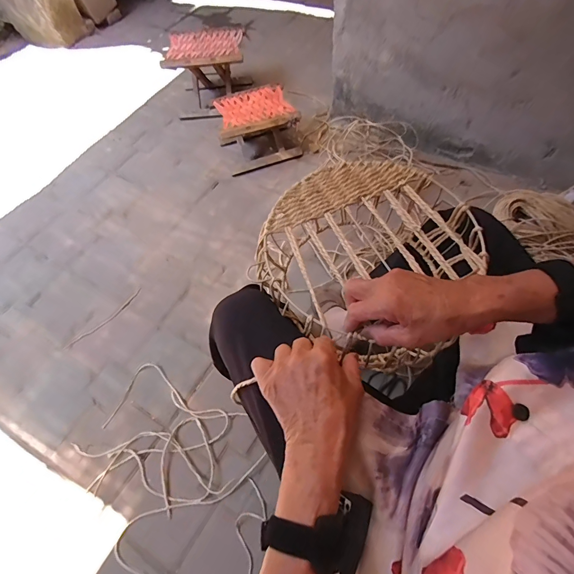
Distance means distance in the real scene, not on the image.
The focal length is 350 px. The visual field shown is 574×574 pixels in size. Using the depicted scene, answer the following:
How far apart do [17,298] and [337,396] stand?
120.3 centimetres

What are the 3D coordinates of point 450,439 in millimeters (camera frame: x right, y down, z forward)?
(136, 128, 294)

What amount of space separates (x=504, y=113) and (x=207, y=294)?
3.673ft

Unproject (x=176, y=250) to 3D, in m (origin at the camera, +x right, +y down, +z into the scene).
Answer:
(-0.359, -0.118, 1.142)

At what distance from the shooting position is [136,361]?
0.961 meters

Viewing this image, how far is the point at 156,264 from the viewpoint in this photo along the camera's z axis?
1.120 meters

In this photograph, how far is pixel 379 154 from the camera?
1.405 m

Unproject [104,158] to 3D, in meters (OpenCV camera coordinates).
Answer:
(-0.756, -0.534, 1.461)

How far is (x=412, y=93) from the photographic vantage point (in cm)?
124.9

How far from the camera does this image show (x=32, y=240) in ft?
4.042

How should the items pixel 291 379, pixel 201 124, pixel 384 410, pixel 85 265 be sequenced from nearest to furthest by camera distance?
pixel 291 379, pixel 384 410, pixel 85 265, pixel 201 124

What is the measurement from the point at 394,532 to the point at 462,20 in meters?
1.325

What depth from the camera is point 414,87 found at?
1.237 m

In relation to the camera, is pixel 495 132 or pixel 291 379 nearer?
pixel 291 379

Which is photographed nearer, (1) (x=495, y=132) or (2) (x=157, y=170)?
(1) (x=495, y=132)

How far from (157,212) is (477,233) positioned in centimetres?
107.8

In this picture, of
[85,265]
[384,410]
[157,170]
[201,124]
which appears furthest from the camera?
[201,124]

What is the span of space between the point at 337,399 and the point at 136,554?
2.242 feet

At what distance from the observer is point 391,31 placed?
1128mm

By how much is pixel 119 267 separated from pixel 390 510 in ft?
3.457

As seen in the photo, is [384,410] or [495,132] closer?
[384,410]

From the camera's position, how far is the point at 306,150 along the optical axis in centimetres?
140.2

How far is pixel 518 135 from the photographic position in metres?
1.180
